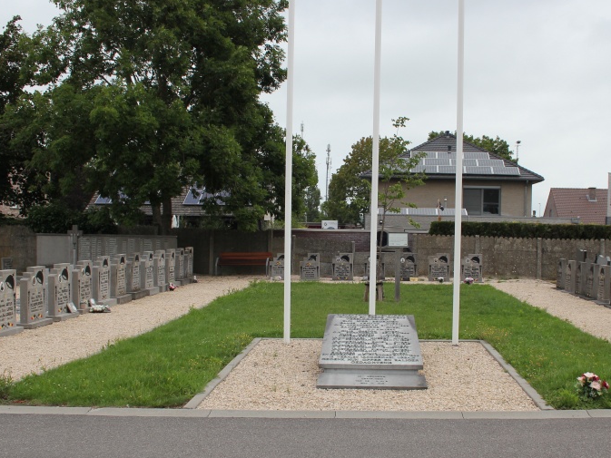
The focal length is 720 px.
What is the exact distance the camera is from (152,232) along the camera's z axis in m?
29.1

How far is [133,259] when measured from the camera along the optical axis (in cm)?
2045

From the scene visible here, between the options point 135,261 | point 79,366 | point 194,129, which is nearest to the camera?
point 79,366

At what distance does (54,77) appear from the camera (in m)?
24.5

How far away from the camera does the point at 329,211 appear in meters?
68.2

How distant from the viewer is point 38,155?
23.9 metres

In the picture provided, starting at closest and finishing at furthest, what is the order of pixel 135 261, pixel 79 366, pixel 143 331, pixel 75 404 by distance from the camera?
pixel 75 404
pixel 79 366
pixel 143 331
pixel 135 261

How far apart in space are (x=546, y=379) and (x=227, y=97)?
18.1 meters

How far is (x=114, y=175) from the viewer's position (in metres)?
23.1

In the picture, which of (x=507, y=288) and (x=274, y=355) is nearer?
(x=274, y=355)

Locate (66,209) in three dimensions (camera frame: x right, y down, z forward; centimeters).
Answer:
(-899, -74, 2801)

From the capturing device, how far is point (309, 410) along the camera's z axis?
702 cm

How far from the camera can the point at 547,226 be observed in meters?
25.0

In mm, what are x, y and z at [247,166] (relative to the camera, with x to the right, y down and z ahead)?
(-1874, -2031, 23754)

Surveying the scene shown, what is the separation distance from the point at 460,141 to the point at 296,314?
17.5 feet

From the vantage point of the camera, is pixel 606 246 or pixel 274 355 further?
pixel 606 246

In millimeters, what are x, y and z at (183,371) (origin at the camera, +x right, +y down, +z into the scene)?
(-1407, 1657, 8449)

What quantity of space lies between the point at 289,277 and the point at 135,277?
28.7 feet

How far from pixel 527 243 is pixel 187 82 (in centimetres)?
1282

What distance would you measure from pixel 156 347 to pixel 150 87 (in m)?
15.6

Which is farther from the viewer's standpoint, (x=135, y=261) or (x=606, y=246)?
(x=606, y=246)

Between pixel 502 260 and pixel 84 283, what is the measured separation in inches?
599

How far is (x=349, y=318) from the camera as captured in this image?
31.5 ft
